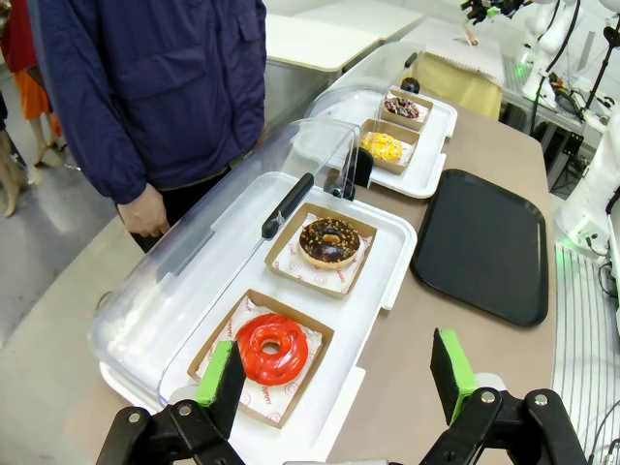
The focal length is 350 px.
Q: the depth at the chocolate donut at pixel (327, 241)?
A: 53.5 cm
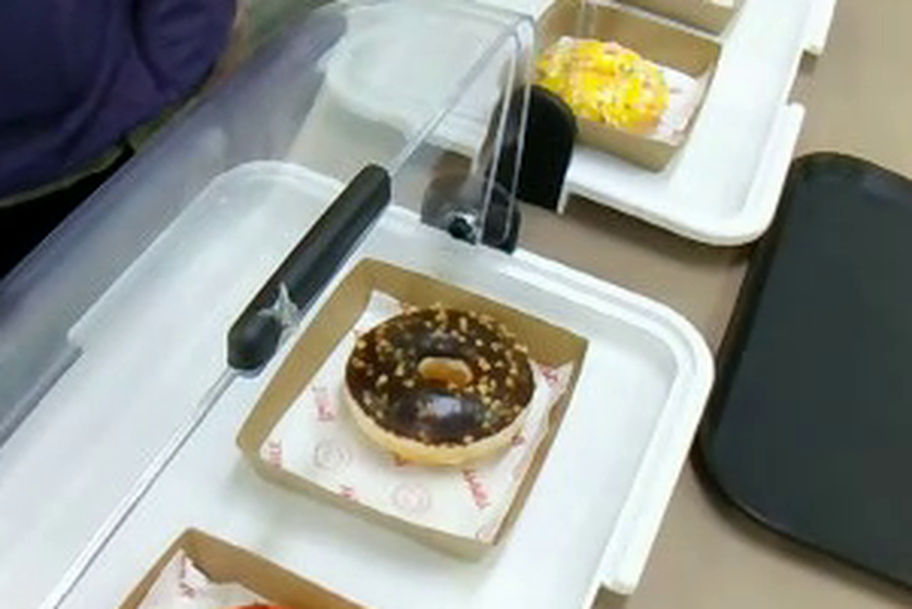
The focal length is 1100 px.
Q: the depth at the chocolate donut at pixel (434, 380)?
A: 53.5 cm
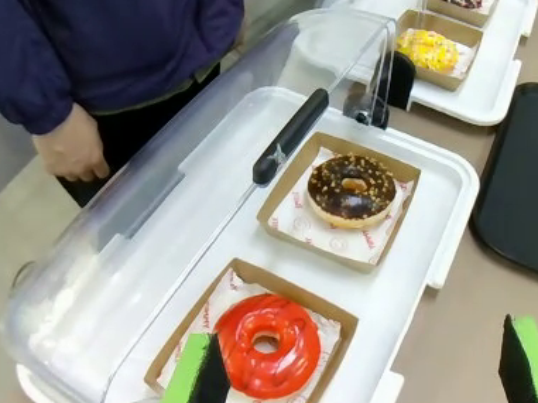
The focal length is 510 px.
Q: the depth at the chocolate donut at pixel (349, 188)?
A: 53.3 cm
